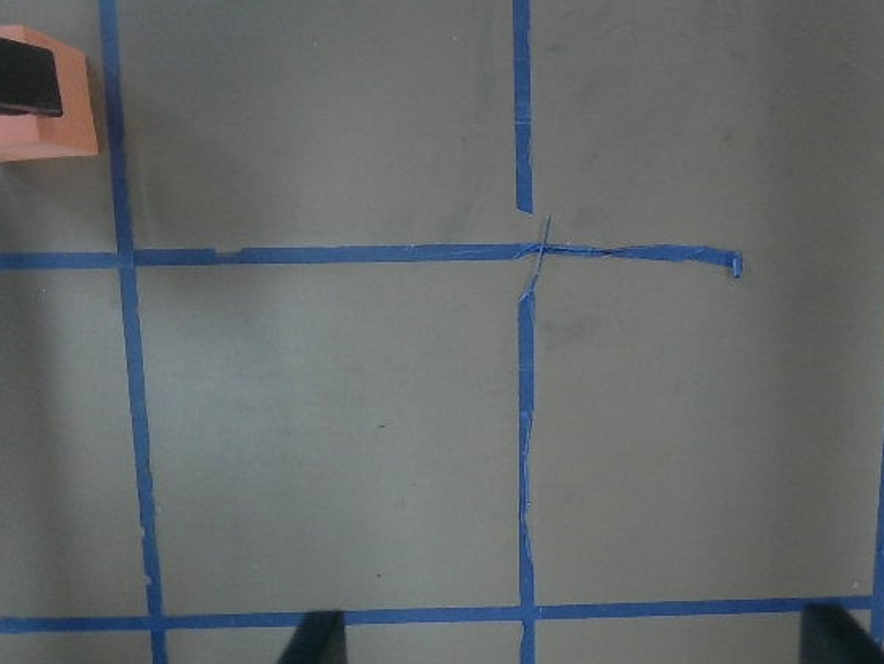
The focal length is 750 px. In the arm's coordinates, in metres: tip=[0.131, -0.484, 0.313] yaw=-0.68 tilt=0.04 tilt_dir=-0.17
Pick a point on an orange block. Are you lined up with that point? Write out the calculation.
Orange block: at (24, 137)
Spot straight below the gripper: (518, 407)
Error right in the image ≈ -0.253 m
Error up in the image ≈ 0.157 m
Image right, in the arm's axes = (cos(yaw), sin(yaw)) = (cos(-0.68), sin(-0.68)) = (0.778, -0.629)
Image up, in the arm's axes = (-sin(yaw), cos(yaw)) = (0.629, 0.778)
Move = error right × image right + error up × image up = -0.253 × (0.778, -0.629) + 0.157 × (0.629, 0.778) = (-0.098, 0.281) m
New position = tip + move = (0.131, -0.484) + (-0.098, 0.281) = (0.033, -0.203) m
Length of the move = √((-0.098)² + 0.281²) = 0.298 m
Lined up (within 0.02 m)? 0.298 ≥ 0.02, so no
